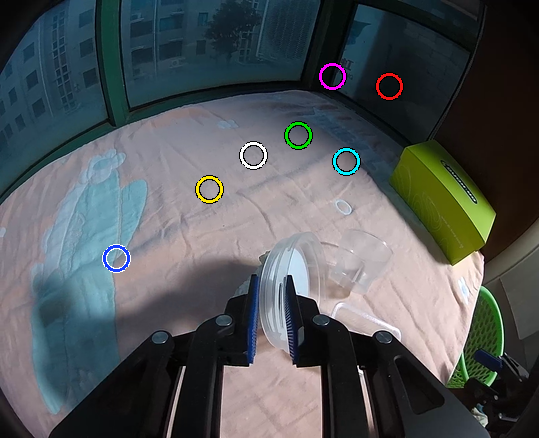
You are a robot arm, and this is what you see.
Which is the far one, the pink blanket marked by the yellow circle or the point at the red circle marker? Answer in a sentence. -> Looking at the pink blanket marked by the yellow circle and the point at the red circle marker, the one further back is the point at the red circle marker.
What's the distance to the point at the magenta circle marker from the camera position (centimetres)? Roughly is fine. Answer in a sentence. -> The z-distance from the camera to the point at the magenta circle marker is 57 centimetres.
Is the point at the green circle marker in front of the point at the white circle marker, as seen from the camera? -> No.
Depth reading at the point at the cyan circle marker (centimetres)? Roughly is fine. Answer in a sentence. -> The point at the cyan circle marker sits 35 centimetres from the camera.
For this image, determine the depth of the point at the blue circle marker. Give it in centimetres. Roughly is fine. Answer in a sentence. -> Relative to the camera, the point at the blue circle marker sits at a depth of 19 centimetres.
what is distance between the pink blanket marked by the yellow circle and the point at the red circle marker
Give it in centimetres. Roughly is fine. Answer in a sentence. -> The real-world distance between the pink blanket marked by the yellow circle and the point at the red circle marker is approximately 80 centimetres.
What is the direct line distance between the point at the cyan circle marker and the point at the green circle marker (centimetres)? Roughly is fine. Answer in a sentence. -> As the crow flies, the point at the cyan circle marker to the point at the green circle marker is 11 centimetres.
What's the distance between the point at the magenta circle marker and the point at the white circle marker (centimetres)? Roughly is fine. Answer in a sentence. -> Going straight from the point at the magenta circle marker to the point at the white circle marker covers 56 centimetres.
